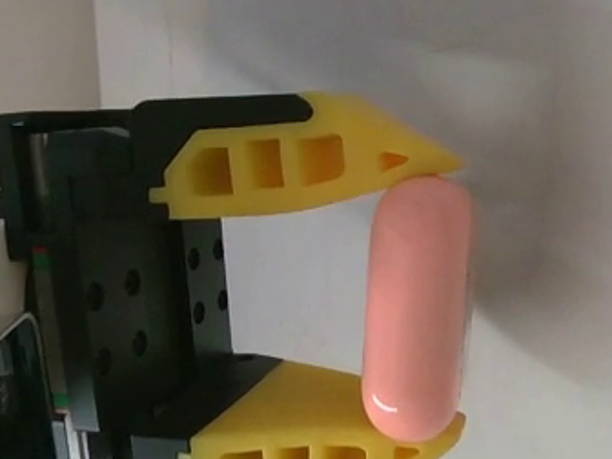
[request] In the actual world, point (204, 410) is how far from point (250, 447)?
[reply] Around 0.022 meters.
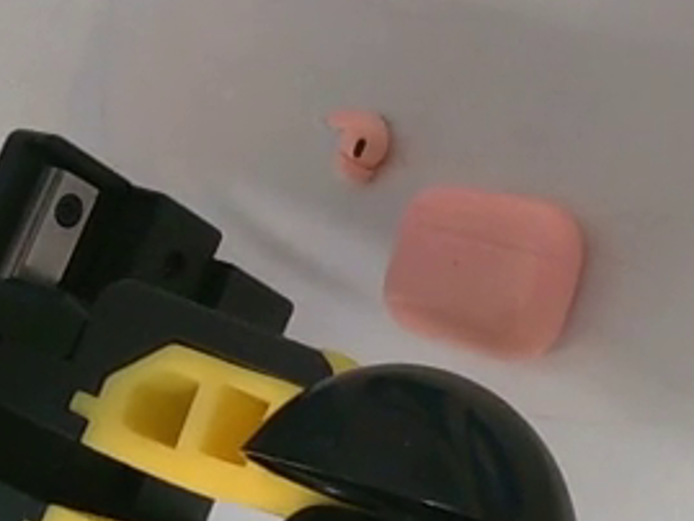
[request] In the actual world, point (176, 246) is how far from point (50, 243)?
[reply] Around 0.023 meters.
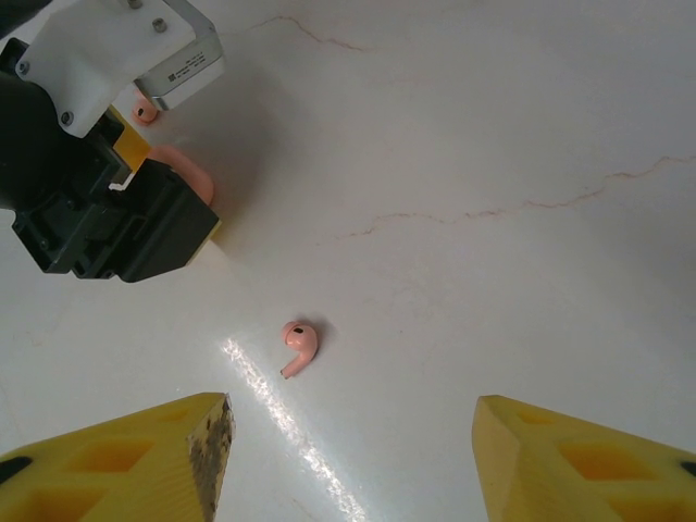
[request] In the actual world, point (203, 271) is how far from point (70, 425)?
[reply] Around 0.157 meters.
